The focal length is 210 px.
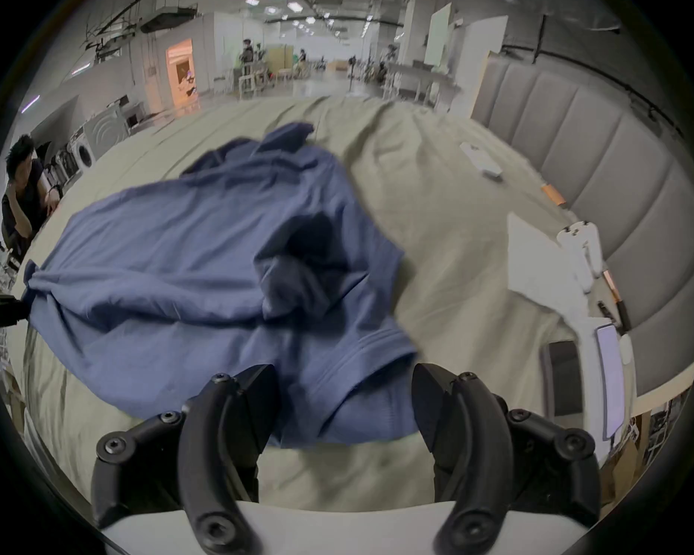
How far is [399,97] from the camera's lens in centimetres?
316.1

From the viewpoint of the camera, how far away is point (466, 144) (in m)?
0.375

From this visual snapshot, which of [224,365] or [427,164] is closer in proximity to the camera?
[224,365]

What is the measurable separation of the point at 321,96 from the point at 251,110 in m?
0.270

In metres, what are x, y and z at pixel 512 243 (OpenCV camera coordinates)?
(0.202, -0.041, 0.205)

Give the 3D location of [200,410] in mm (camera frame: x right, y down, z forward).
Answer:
(-65, 59, 67)

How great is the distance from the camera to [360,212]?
0.592 feet

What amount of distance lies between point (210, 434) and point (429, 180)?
0.326 metres

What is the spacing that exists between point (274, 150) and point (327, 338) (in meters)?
0.247

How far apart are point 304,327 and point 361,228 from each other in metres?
0.091

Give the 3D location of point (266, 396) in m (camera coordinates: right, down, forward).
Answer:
(-0.052, 0.077, 0.117)

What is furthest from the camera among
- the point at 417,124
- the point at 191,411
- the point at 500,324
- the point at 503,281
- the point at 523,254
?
the point at 417,124

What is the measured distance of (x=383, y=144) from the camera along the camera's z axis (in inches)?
12.33

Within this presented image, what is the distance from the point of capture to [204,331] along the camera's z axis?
132mm

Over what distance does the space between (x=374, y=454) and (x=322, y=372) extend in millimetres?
73

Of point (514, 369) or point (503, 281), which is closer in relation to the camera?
point (514, 369)

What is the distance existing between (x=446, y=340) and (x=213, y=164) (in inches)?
13.22

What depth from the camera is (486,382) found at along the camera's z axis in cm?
12.0

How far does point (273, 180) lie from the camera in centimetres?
22.0

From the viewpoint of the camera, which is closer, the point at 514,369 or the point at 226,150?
the point at 514,369

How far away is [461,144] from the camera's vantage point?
1.245ft

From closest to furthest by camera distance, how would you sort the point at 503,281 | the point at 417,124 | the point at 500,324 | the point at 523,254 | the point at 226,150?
the point at 500,324, the point at 503,281, the point at 523,254, the point at 226,150, the point at 417,124

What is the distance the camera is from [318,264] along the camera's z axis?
0.156m
